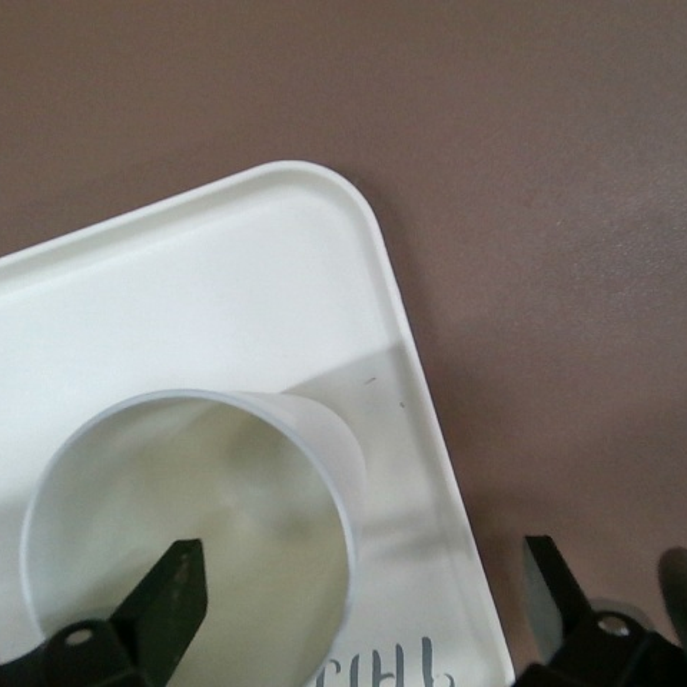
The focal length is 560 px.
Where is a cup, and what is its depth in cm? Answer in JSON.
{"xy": [255, 475], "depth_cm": 19.8}
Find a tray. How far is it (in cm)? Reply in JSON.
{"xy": [248, 282], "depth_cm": 20.0}
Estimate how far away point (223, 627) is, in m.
0.163
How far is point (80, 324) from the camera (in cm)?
20.7
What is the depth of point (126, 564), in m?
0.154
